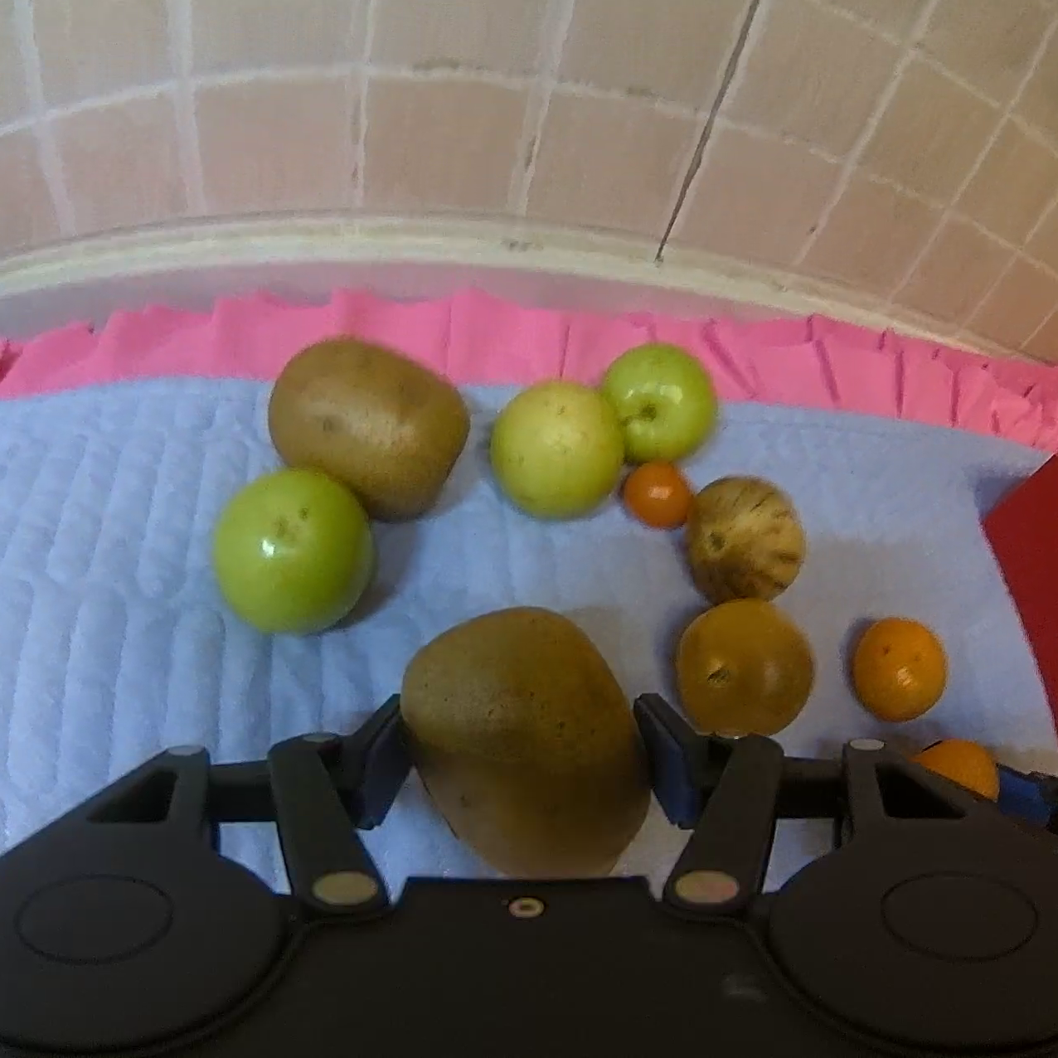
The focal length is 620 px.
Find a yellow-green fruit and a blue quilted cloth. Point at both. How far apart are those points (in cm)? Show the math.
Yellow-green fruit: pixel (524, 741), depth: about 11.1 cm
Blue quilted cloth: pixel (46, 625), depth: about 14.0 cm
Difference in the image plane: about 13.9 cm
Depth difference = 14.0 - 11.1 = 2.9 cm
Straight-line distance = sqrt(difference in the image plane^2 + depth difference^2) = sqrt(13.9^2 + 2.9^2) = 14.2 cm
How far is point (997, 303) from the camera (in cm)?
29.2
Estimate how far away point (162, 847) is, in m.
0.061
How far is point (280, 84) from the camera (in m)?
0.180
